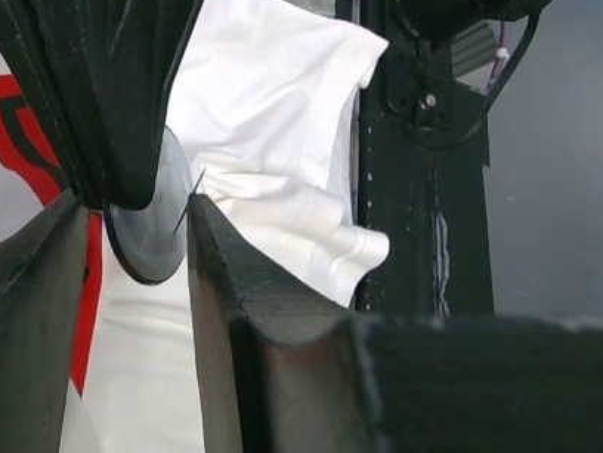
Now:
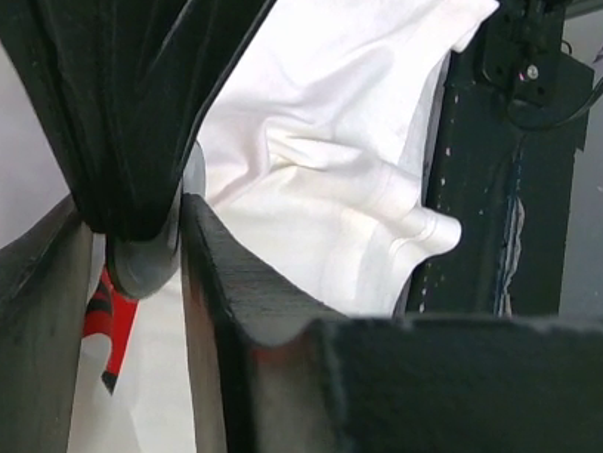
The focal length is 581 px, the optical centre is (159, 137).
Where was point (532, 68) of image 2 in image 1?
[430, 97]
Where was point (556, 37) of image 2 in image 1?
[447, 70]
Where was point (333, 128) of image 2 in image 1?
[261, 162]
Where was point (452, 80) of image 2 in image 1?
[364, 115]
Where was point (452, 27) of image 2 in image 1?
[354, 66]
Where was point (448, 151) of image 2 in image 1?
[370, 176]
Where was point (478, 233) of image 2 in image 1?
[409, 248]
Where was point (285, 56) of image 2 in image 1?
[211, 104]
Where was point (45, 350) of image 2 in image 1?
on the gripper
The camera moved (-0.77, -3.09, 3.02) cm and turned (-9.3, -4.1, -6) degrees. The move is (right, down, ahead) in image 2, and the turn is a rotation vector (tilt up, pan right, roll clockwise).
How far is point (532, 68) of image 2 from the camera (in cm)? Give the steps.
In image 1: (430, 97)
Lens distortion: small
Without the rotation = (430, 97) rotated by (9.3, 4.1, 6) degrees = (497, 30)
Shift in y = 30 - 68 = -38 px
Pixels from centre = 30 - 137 = -107 px
Depth = (focal length · move down - pixels from centre · move ahead) / shift = (581 · (-3.09) - (-107) · 3.02) / (-38) = (-1795.29 - (-323.14)) / (-38) = -1472.15 / (-38) = 38.7 cm
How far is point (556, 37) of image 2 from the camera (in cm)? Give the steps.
In image 1: (447, 70)
Lens distortion: too large to triangulate
Depth by eye ≈ 41.3 cm
